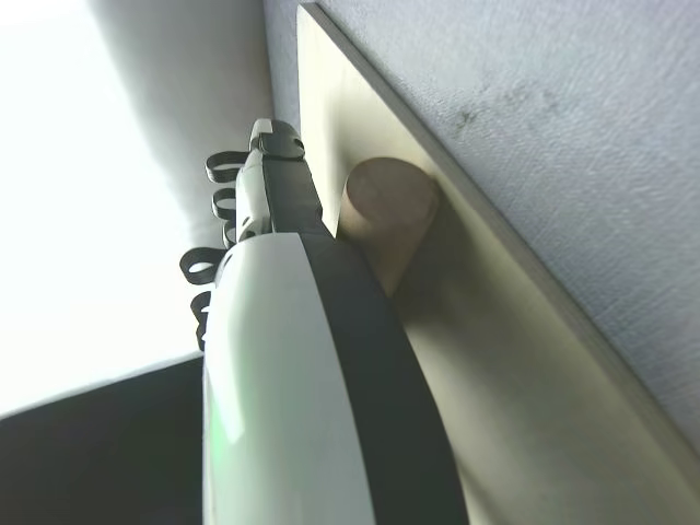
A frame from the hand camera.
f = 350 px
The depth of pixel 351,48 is 5.1 in.
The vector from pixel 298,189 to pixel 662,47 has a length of 3.5 in.
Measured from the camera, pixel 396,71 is 4.4 in away.
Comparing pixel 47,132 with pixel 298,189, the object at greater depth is pixel 47,132.
